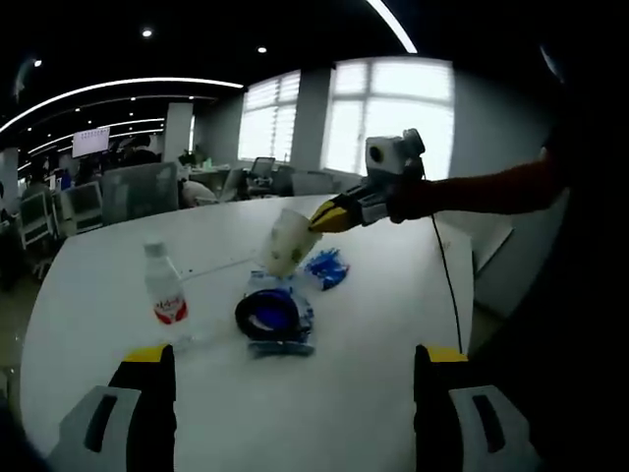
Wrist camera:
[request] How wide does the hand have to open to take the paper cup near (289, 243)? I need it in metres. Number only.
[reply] 0.056
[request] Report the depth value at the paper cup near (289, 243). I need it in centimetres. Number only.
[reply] 26.5
